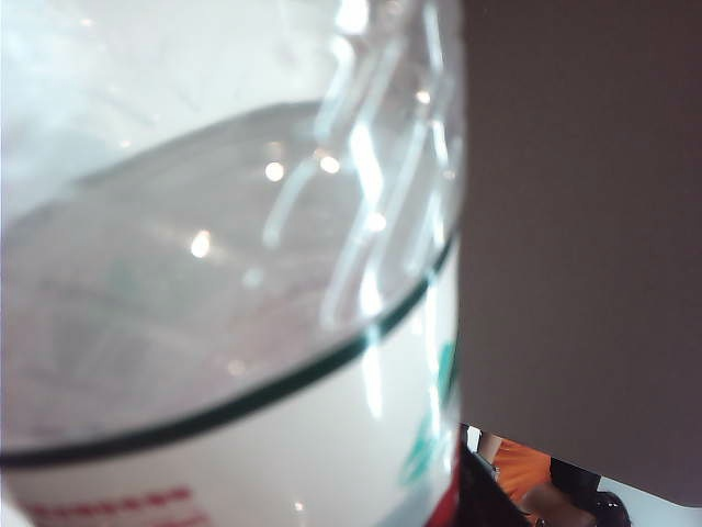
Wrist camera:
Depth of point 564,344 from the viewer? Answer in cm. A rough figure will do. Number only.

43

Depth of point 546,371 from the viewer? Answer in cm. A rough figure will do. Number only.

45

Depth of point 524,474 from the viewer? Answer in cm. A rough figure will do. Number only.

165

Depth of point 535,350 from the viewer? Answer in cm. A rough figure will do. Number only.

45

